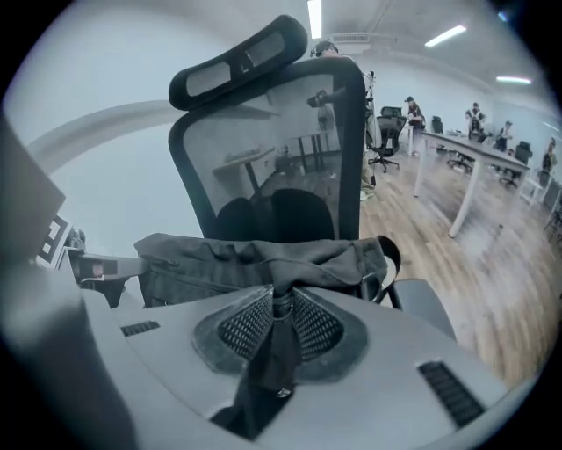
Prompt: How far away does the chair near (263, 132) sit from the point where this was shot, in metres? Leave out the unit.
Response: 0.249

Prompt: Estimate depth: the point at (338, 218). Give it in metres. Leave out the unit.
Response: 0.268

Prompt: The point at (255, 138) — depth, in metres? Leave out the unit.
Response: 0.257

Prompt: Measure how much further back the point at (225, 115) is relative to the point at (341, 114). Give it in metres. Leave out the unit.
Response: 0.049

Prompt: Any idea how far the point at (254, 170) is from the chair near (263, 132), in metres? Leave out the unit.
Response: 0.085

